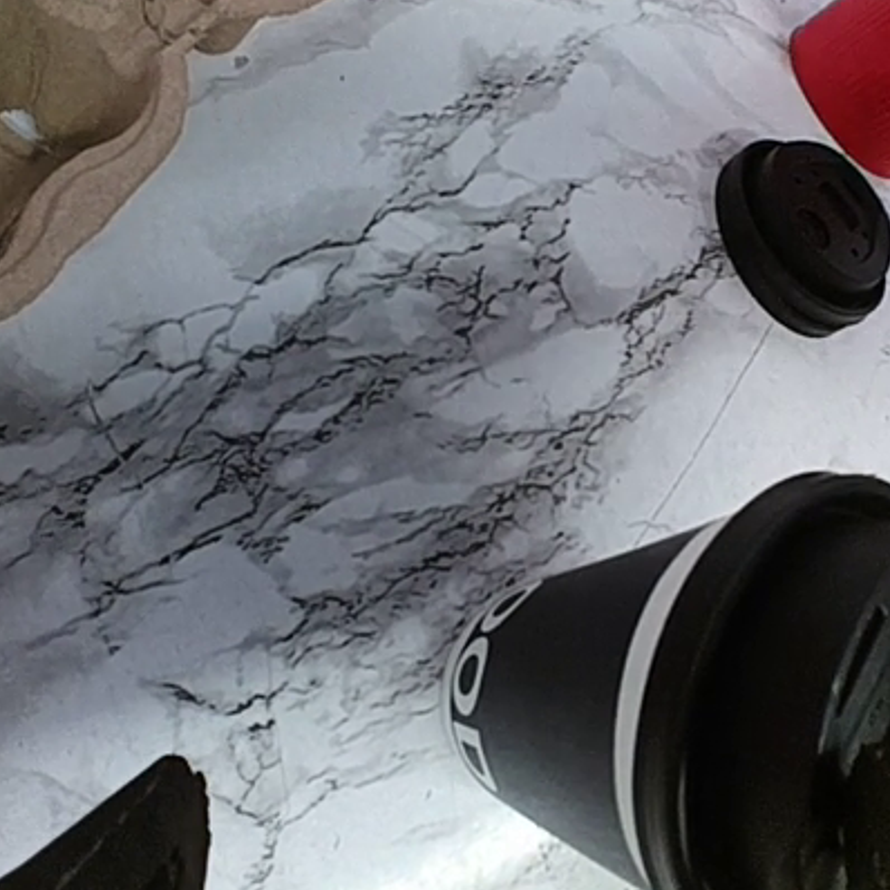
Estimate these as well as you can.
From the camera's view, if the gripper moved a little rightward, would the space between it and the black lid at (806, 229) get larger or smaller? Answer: Smaller
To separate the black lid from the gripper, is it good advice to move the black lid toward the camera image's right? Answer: Yes
